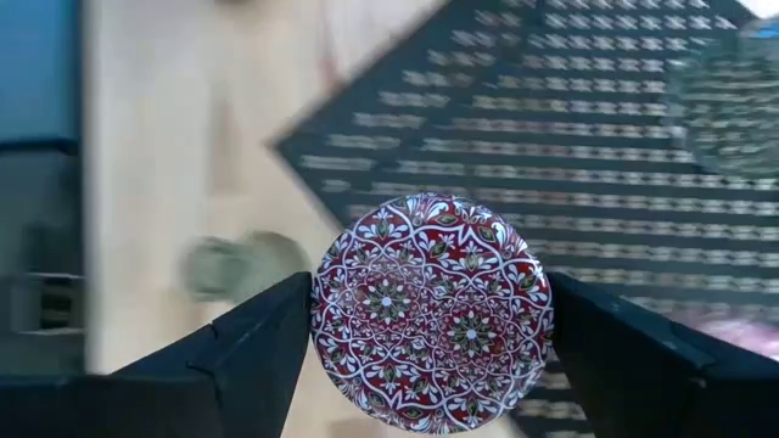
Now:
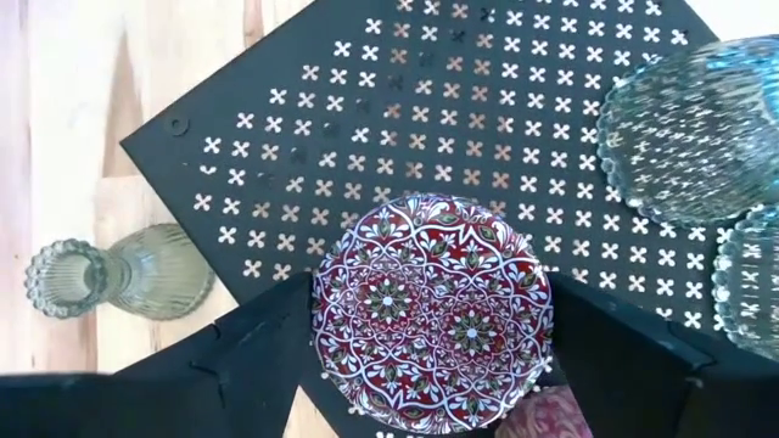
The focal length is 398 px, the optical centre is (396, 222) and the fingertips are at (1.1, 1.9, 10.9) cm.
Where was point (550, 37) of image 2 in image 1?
[614, 34]
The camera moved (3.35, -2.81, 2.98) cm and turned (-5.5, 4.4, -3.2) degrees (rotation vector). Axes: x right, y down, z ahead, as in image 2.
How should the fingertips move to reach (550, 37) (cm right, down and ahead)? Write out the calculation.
Match in image 1: (614, 34)
Lens distortion: small
With the camera's turn undone = (614, 34) rotated by (5.5, -4.4, 3.2) degrees = (596, 6)
Parallax in x = 596 - 550 = 46 px
Pixels from centre = 596 - 396 = 200 px
Depth = (focal length * move right - pixels from centre * move ahead) / parallax = (398 * 3.35 - 200 * 2.98) / 46 = (1333.3 - 596) / 46 = 737.3 / 46 = 16.0 cm
Right of the camera = (x - centre x) * depth / focal length = (550 - 396) * 16.0 / 398 = 6.2 cm
Down from the camera = (y - centre y) * depth / focal length = (37 - 222) * 16.0 / 398 = -7.4 cm
Offset = (right, down, depth) - fingertips = (6.2, -7.4, 16.0) - (1.1, 1.9, 10.9) = (5.1, -9.3, 5.1) cm
Between the fingers? no
